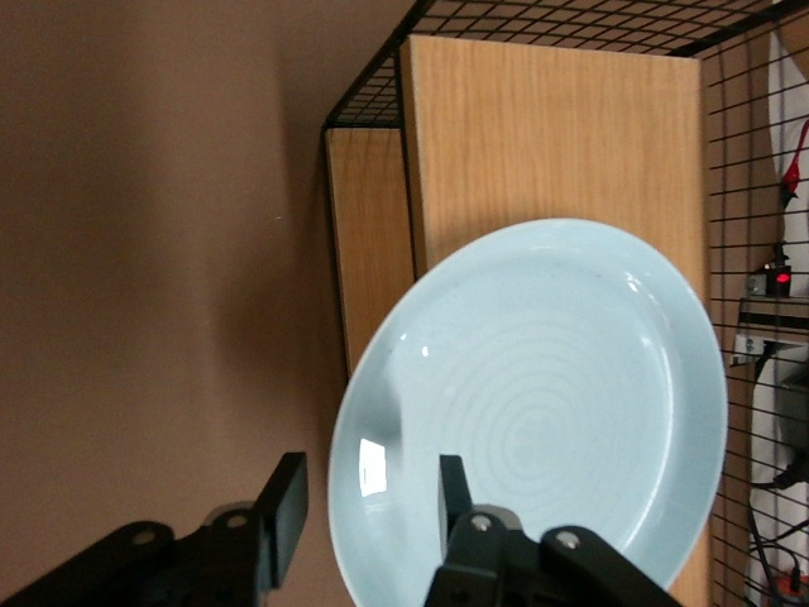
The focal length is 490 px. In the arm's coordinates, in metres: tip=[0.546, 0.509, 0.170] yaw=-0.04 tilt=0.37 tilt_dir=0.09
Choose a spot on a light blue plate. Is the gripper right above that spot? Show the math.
Light blue plate: pixel (544, 406)
Where the gripper would land: (362, 467)
Gap right in the image: about 0.083 m
Gap up in the image: about 0.012 m
Image right, in the arm's axes = (cos(yaw), sin(yaw)) = (cos(-0.04), sin(-0.04)) = (0.999, -0.040)
Image up, in the arm's axes = (-sin(yaw), cos(yaw)) = (0.040, 0.999)
Move = gap right * image right + gap up * image up = 0.083 * (0.999, -0.040) + 0.012 * (0.040, 0.999) = (0.083, 0.009) m
Goal = tip + move = (0.546, 0.509) + (0.083, 0.009) = (0.629, 0.518) m
Length of the move = sqrt(0.083^2 + 0.009^2) = 0.083 m
Lined up (within 0.02 m)? 0.083 >= 0.02, so no
